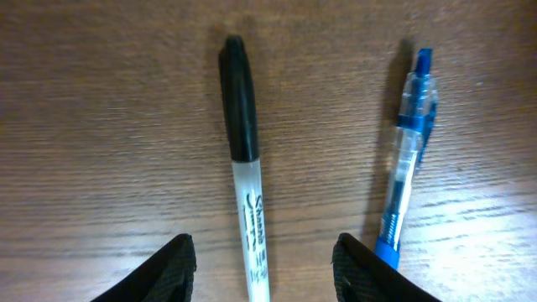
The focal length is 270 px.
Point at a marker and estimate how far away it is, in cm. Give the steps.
Location: (236, 76)
Endpoints: (232, 170), (260, 167)
Size in pixels = sqrt((260 - 232)^2 + (170 - 167)^2) = 28 px
True size: about 1.2 cm
Distance = focal length * true size / size in pixels = 270 * 1.2 / 28 = 11.6 cm
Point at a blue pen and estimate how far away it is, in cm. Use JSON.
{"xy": [420, 97], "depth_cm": 11.4}
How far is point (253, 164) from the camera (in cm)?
11.8
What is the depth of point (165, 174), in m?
0.131
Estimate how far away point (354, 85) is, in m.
0.122
